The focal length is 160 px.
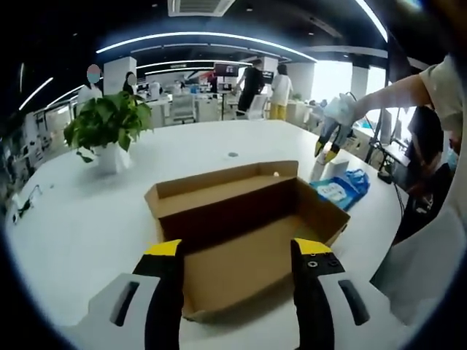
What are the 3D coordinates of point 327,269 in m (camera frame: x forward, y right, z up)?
(0.065, 0.050, -0.054)

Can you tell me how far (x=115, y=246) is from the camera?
0.218 meters

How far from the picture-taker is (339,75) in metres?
3.411

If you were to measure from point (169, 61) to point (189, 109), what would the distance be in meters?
3.941

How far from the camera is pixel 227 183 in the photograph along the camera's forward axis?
418 millimetres

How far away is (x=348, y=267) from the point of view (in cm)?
20.9

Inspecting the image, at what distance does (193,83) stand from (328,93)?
16.458 ft

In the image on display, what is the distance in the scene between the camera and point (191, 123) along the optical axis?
3.008 m

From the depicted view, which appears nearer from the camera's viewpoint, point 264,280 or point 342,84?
point 264,280

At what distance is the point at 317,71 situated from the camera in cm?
410.0

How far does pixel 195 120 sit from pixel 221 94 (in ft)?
3.152

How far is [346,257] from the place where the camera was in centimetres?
22.9

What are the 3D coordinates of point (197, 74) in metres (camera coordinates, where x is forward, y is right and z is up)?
(5.205, -1.679, 4.094)

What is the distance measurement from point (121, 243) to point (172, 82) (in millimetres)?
6584

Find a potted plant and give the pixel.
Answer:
(109, 124)

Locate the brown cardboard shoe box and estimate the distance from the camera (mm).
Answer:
[240, 219], 291 mm

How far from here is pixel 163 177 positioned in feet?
1.453

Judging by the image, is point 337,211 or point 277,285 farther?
point 337,211

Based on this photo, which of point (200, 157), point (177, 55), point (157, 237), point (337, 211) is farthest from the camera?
point (177, 55)
